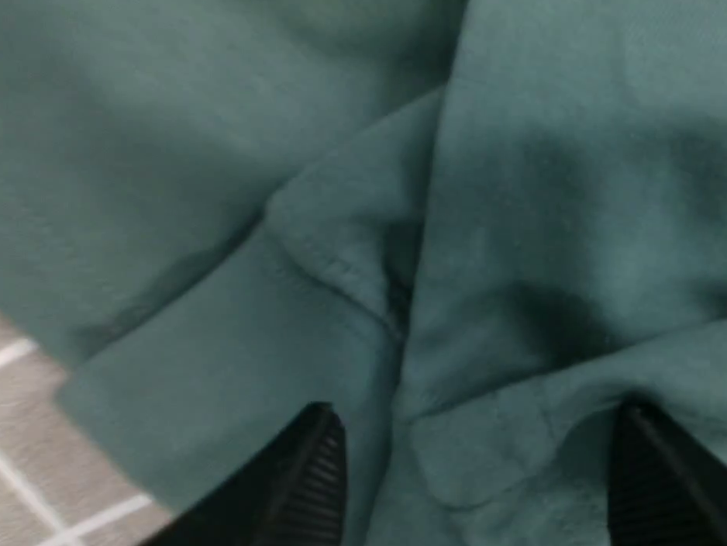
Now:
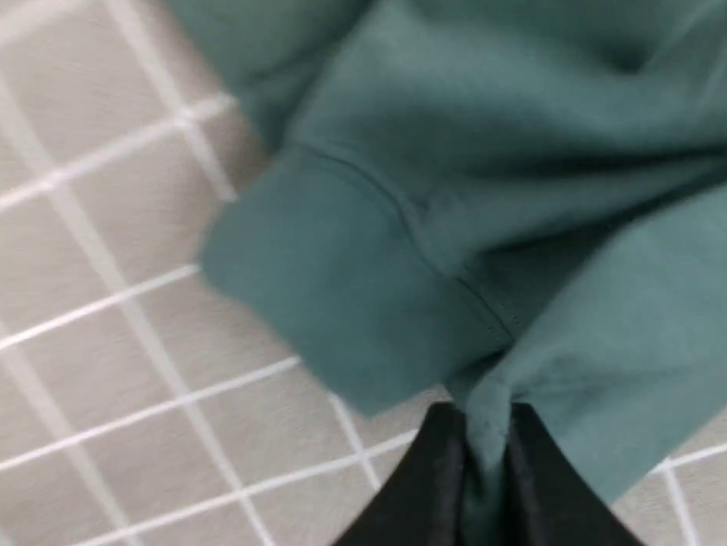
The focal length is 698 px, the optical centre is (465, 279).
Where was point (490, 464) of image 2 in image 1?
on the gripper
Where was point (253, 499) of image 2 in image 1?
out of view
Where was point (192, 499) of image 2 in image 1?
out of view
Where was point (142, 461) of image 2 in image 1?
out of view
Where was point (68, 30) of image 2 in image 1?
out of view
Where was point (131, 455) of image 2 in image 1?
out of view
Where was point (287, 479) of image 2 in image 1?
out of view
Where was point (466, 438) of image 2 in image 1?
on the gripper
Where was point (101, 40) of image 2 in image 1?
out of view
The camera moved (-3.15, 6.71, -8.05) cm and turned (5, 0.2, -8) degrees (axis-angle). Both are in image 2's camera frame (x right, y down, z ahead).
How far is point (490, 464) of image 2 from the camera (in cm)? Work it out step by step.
Match in image 1: it moves with the camera, so can't triangulate
Depth ≈ 10.0 cm
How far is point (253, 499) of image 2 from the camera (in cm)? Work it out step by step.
Match in image 1: out of view, so can't triangulate
Depth ≈ 25.8 cm
